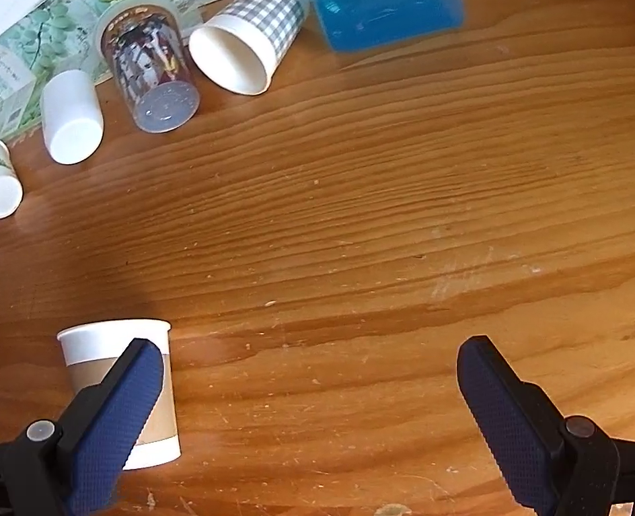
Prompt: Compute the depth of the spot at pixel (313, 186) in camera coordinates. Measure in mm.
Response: 266 millimetres.

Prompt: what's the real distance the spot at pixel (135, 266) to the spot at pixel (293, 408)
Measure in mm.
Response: 160 millimetres.

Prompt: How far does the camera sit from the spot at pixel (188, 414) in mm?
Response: 241 millimetres.

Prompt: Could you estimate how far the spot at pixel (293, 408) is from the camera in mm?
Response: 225 millimetres.

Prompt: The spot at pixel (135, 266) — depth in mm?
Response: 291 millimetres.

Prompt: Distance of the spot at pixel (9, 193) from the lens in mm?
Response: 356 millimetres.

